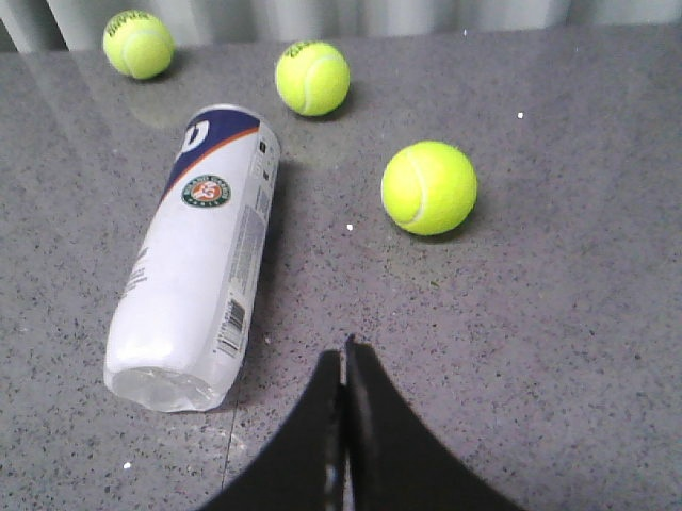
Tell me whether the spot at (410, 208) is closer to the camera than the spot at (340, 126). Write 1 for yes and 0 for no. 1
Where along the depth axis is the spot at (563, 186), counting from the camera in cm? I'd say 41.8cm.
What's the camera's distance to the spot at (368, 62) in cm? It's roughly 57.5cm from the lens.
Depth estimate for the spot at (439, 242), please. Report lengths in cm. Close to 38.6cm.
Looking at this photo, would you say the spot at (524, 33) is nearer to the camera than the spot at (335, 99)? Write 1 for yes and 0 for no. 0
In three-dimensional space, how far apart are the spot at (524, 33) and the spot at (439, 242) in cm? Around 34.2cm.
